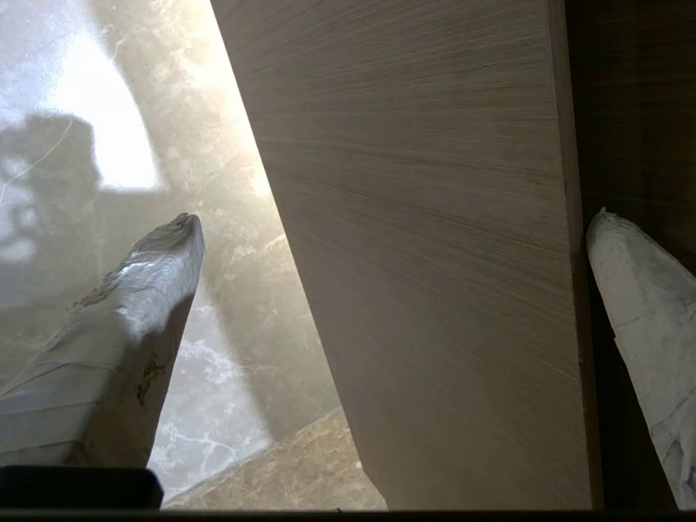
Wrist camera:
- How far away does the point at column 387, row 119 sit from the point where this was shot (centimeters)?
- 17.4 cm
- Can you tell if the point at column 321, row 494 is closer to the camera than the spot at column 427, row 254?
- no
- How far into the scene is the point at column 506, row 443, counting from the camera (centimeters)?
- 19.7 cm
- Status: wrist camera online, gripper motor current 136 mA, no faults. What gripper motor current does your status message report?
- The gripper motor current is 136 mA.
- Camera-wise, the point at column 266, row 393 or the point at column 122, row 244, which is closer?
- the point at column 122, row 244
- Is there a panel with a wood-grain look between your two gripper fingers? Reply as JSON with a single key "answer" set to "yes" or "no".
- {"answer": "yes"}
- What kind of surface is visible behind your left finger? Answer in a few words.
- A shiny, marble-like floor
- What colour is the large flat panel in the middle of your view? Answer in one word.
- Brown
